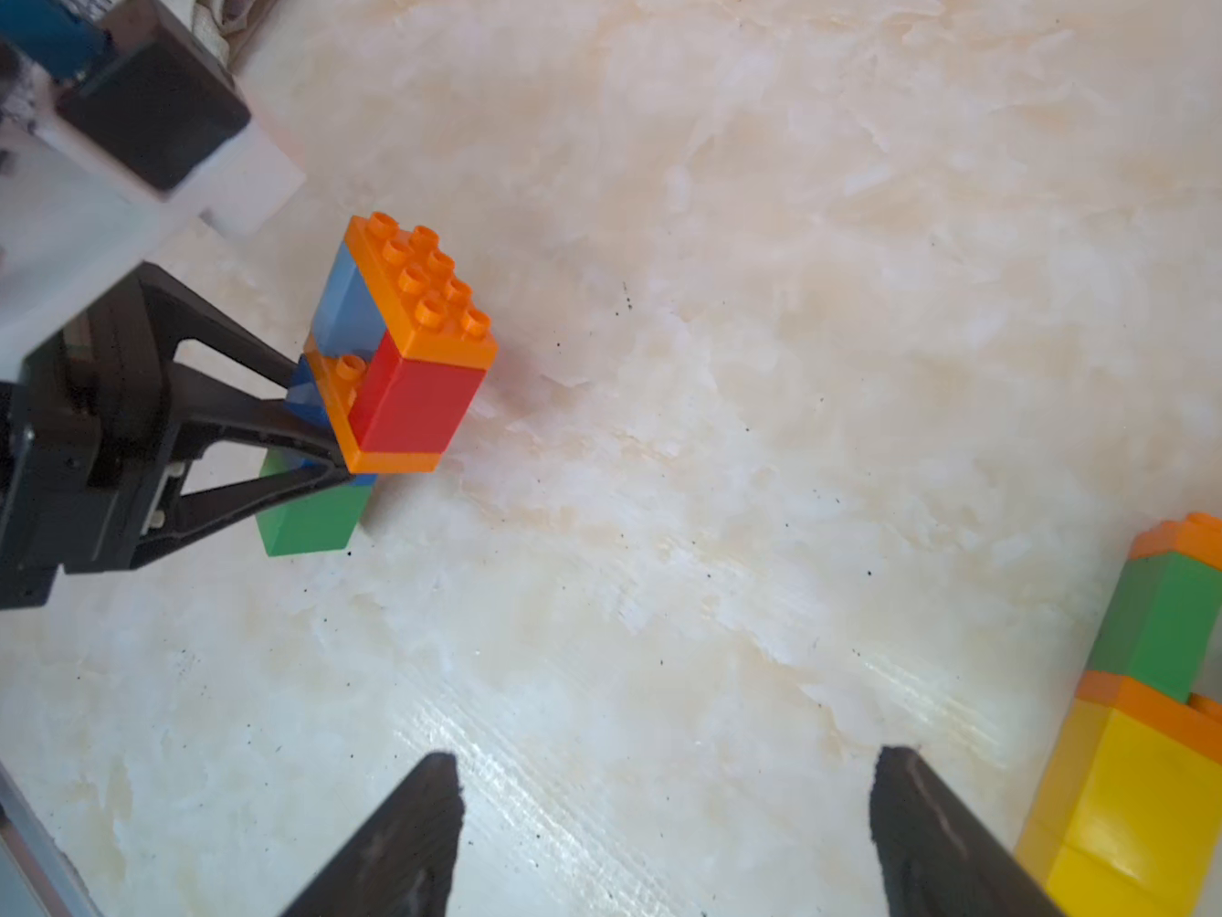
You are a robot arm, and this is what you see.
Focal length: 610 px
Query: If a person described the green brick located at <1170, 593> as being to the left of the top orange brick located at <439, 331> here, did they get it right?
Result: No.
Query: If the green brick located at <1170, 593> and the top orange brick located at <439, 331> were both pushed leftward across the camera's view, which of the top orange brick located at <439, 331> or the green brick located at <1170, 593> would be in the lead?
Result: The top orange brick.
